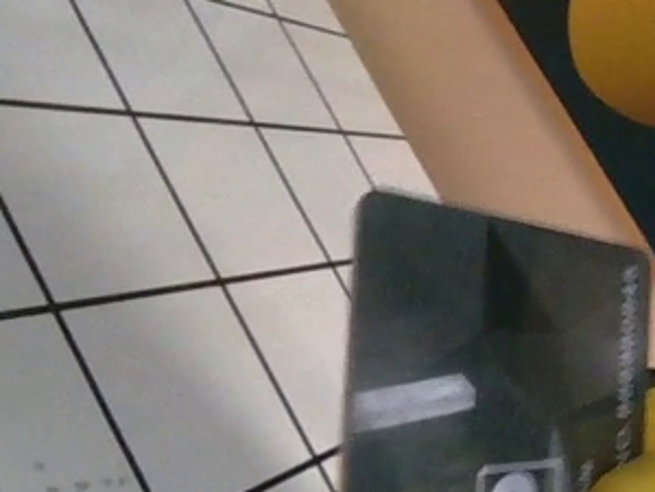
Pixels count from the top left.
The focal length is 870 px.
camera depth of point (53, 57) (meters): 0.44
distance camera to point (354, 320) (meters): 0.08
nearest to cam (point (540, 307)|point (324, 99)): point (540, 307)
farther target (point (5, 453), point (608, 250)): point (5, 453)
point (407, 263) camera range (meters): 0.09
dist point (608, 250) to point (407, 263) (meters): 0.04
